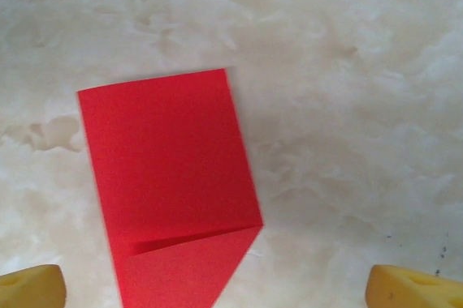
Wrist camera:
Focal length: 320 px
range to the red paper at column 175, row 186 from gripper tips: 0.115 metres
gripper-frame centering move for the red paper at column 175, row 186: 0.025 metres to the left, 0.031 metres down
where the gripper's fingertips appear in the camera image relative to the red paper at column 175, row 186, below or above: below
